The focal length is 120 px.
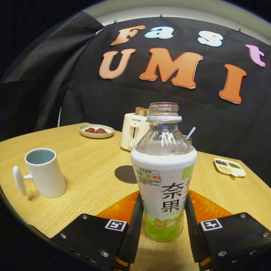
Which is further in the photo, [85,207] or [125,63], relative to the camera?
[125,63]

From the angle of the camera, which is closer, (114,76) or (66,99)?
(114,76)

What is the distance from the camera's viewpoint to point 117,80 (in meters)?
0.721

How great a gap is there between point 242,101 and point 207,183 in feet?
1.815

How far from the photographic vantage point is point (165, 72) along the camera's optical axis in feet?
1.930

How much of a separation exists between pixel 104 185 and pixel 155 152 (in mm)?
211

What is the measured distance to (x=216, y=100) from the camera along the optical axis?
0.513m

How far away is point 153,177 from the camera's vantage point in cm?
8.3

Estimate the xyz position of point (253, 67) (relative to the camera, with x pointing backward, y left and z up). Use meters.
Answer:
(-0.367, -0.674, 0.522)

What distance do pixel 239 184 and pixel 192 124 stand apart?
16.43 inches

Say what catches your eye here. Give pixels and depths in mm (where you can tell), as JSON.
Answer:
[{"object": "small tray", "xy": [229, 167], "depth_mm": 359}, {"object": "coaster", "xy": [125, 174], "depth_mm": 298}, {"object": "table", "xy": [85, 180], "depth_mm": 246}, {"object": "plate", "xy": [96, 130], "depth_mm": 603}, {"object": "toaster", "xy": [134, 131], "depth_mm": 433}, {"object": "cup", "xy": [44, 173]}]

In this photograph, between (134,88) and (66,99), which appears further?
(66,99)

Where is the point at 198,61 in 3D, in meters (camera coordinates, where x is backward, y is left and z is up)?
(-0.504, -0.316, 0.484)

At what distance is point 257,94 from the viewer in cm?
39.9

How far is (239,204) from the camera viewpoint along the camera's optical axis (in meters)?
0.172

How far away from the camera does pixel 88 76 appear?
820 millimetres

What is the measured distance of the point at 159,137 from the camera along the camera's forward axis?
88mm

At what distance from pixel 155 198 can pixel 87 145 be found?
16.08 inches
